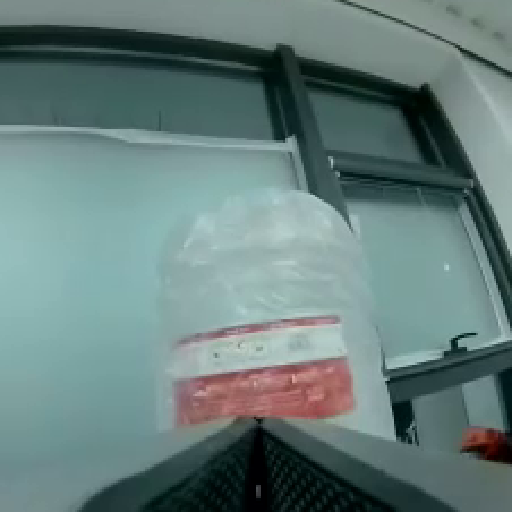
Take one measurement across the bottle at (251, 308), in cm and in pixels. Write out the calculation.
True size ≈ 23.2 cm
Opposite edges: (162, 306), (371, 313)
Apparent size = √((371 − 162)² + (313 − 306)²) = 209 px
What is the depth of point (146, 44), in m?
1.39
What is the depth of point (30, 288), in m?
0.86
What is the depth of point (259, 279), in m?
0.33
